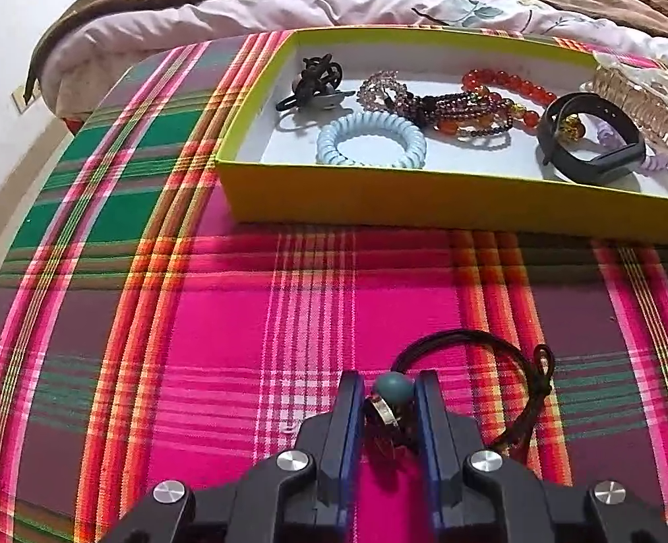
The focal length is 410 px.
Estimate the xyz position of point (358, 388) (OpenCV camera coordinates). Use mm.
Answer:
(6, 32, 109)

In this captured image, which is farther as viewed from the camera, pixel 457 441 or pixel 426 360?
pixel 426 360

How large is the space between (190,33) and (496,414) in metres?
0.652

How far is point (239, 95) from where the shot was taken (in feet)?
0.822

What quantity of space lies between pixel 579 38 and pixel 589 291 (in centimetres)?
57.0

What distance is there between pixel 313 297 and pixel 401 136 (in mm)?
101

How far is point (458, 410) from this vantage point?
0.399ft

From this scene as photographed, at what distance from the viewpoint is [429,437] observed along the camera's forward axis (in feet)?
0.286

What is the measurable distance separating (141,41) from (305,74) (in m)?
0.510

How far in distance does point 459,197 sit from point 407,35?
0.499 feet

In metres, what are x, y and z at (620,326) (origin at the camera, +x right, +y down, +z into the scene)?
(0.113, 0.022, 0.131)

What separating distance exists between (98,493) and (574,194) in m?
0.211

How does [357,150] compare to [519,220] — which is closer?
[519,220]

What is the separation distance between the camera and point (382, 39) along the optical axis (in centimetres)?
23.6

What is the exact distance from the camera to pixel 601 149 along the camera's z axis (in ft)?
0.631

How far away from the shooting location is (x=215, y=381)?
0.135 metres

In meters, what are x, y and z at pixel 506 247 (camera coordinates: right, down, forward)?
(0.072, -0.010, 0.159)

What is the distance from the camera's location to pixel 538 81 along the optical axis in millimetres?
232

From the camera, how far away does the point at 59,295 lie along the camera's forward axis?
0.164 meters

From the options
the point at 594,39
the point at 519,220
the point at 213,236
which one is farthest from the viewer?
the point at 594,39

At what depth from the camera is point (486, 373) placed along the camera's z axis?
0.420ft

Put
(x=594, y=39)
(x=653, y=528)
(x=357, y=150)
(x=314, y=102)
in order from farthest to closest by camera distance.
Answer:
(x=594, y=39) → (x=314, y=102) → (x=357, y=150) → (x=653, y=528)

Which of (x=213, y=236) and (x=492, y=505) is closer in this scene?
(x=492, y=505)
